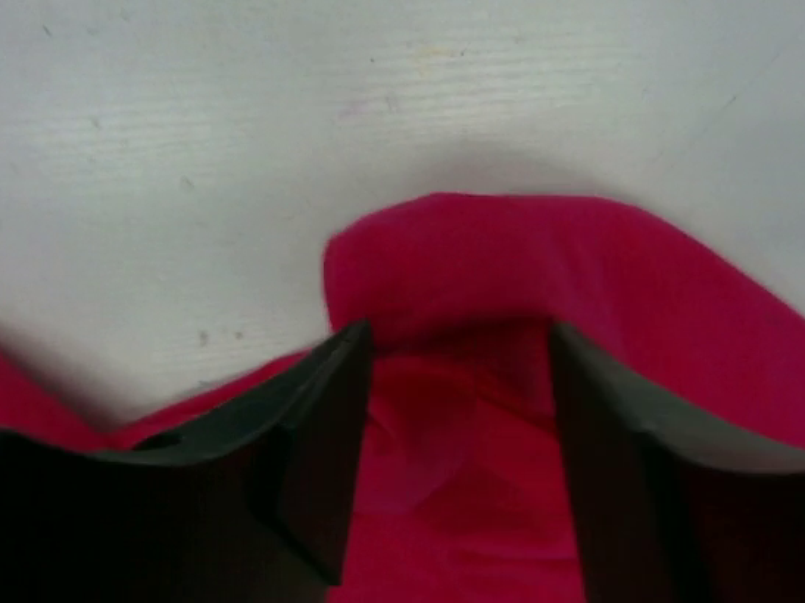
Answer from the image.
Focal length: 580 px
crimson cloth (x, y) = (571,272)
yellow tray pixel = No yellow tray visible
